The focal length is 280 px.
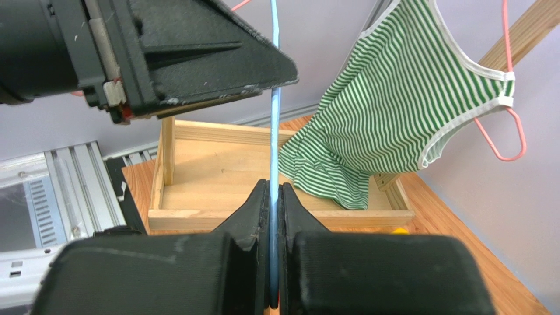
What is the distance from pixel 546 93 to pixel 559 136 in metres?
0.089

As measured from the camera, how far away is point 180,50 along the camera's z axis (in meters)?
0.120

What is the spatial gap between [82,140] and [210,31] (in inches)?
22.96

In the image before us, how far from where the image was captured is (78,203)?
50.7 centimetres

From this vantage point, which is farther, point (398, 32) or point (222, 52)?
point (398, 32)

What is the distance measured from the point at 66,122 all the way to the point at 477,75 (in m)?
0.698

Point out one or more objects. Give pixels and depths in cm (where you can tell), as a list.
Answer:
- pink wire hanger (505, 33)
- thin blue wire coat hanger (274, 98)
- shallow wooden tray (210, 177): 61.5 cm

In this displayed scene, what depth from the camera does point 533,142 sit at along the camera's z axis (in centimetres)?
59.5

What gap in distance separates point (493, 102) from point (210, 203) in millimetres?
500

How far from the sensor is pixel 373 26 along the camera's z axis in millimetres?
575

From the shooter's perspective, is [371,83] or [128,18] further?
[371,83]

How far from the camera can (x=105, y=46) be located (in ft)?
0.374

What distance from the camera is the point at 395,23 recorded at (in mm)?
539

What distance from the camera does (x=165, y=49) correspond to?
0.384 ft

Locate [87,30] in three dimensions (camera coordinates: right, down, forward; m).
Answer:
(-0.076, -0.051, 0.112)

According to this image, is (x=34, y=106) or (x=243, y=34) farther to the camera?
(x=34, y=106)

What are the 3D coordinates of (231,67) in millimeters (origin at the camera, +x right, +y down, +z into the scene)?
(-21, -42, 133)

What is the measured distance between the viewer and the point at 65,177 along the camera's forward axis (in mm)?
529
